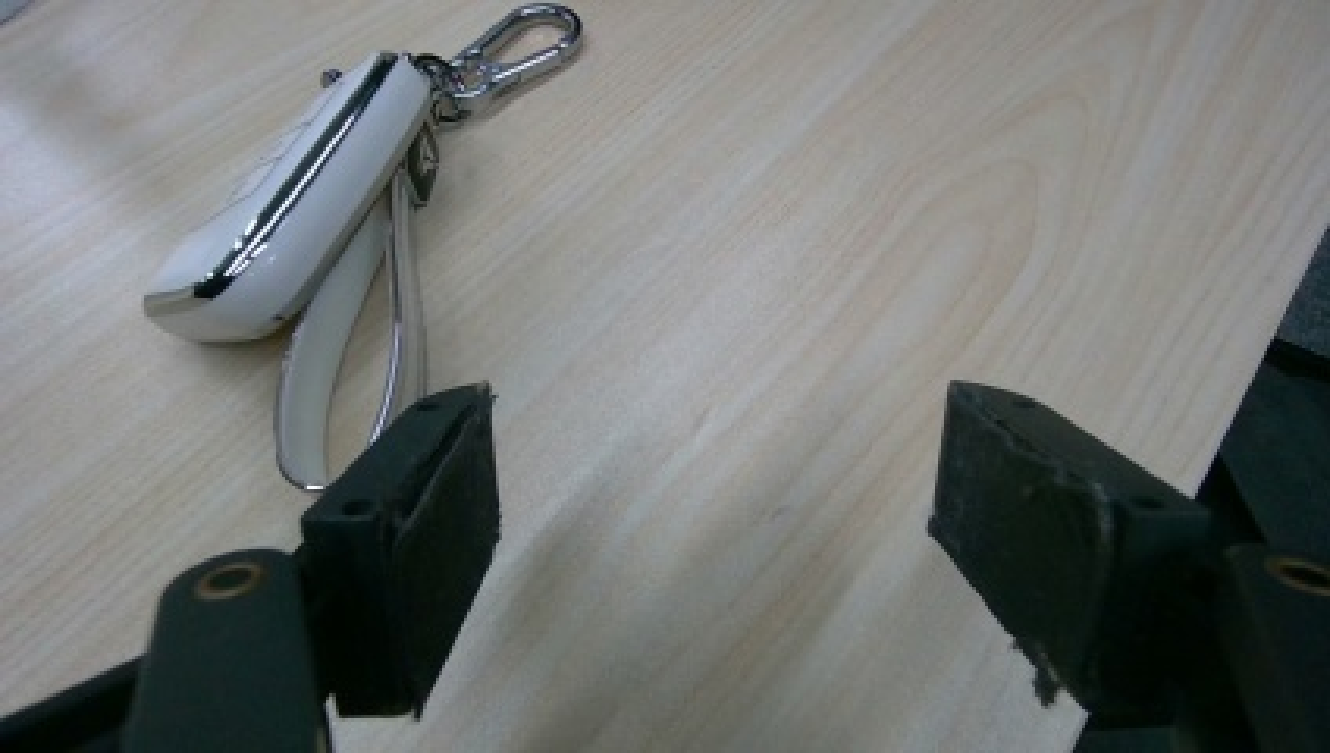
Q: Is the fob at (236, 280) nearer to the camera than the silver carabiner, or the other way round?
A: The fob is closer.
Q: How much length does the fob at (236, 280) have (inches)?
A: 2.8 inches, roughly.
